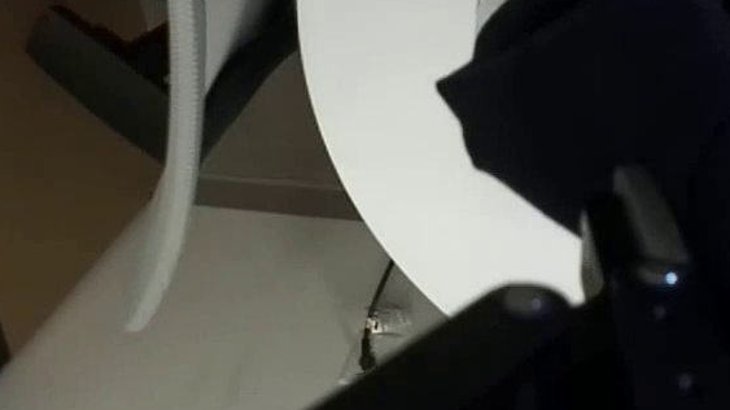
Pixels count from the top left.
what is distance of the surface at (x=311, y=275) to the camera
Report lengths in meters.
1.780 meters

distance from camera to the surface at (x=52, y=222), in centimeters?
170.7 centimeters

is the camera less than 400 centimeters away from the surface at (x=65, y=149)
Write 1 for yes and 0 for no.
1

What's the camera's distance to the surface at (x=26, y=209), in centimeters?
163.0 centimeters

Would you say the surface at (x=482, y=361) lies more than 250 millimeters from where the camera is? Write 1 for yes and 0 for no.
0

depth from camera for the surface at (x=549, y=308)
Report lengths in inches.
4.7 inches

